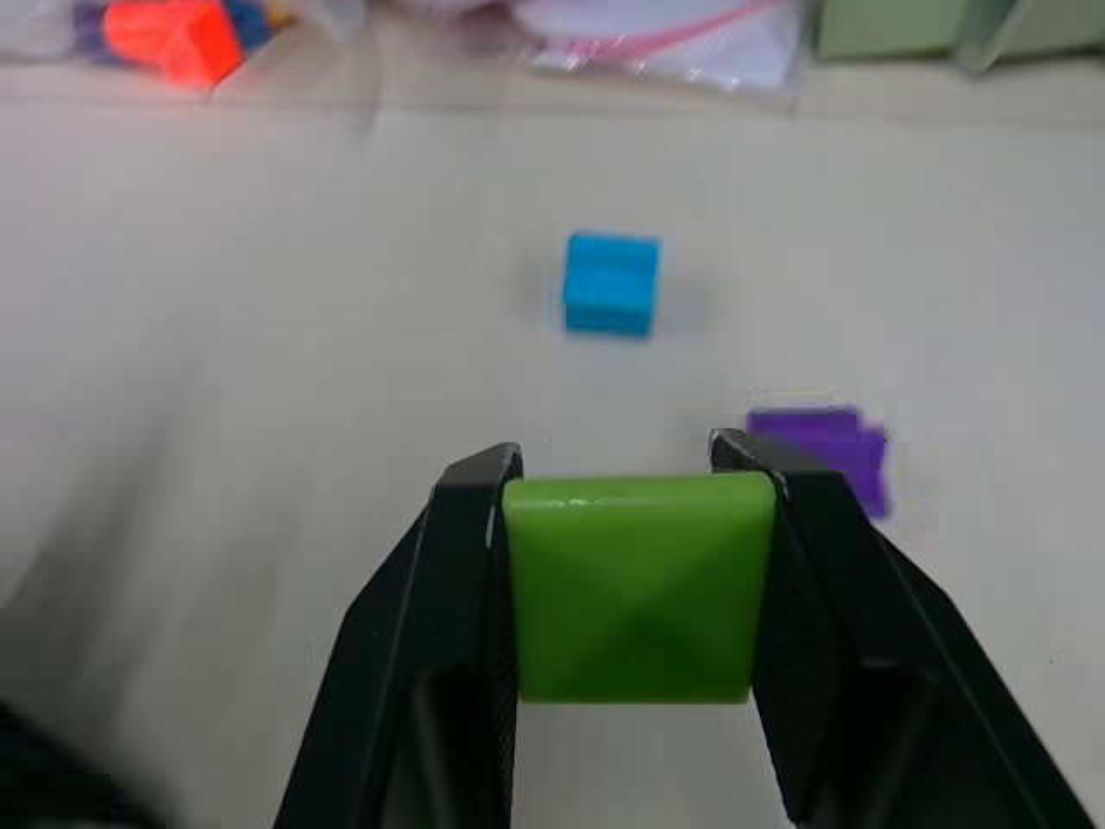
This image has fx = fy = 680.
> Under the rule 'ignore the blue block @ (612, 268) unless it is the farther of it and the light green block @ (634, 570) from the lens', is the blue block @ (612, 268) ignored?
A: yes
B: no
B
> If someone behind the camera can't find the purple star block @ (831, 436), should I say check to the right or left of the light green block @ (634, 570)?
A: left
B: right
B
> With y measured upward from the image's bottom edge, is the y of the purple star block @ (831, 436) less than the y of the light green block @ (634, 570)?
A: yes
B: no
B
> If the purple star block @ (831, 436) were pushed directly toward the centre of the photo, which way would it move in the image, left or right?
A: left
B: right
A
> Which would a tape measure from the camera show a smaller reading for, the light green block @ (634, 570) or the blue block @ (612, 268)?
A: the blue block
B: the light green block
B
